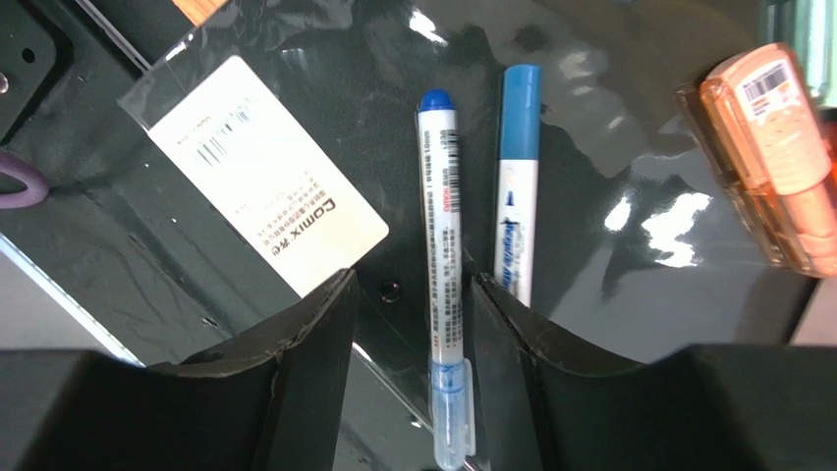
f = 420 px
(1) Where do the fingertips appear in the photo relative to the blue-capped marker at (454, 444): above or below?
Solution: above
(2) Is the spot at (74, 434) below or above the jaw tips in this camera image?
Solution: below
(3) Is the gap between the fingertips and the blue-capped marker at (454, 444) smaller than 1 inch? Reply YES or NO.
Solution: NO
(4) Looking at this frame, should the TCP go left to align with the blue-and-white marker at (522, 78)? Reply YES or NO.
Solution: NO
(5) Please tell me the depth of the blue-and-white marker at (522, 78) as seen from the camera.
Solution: 5.5 inches
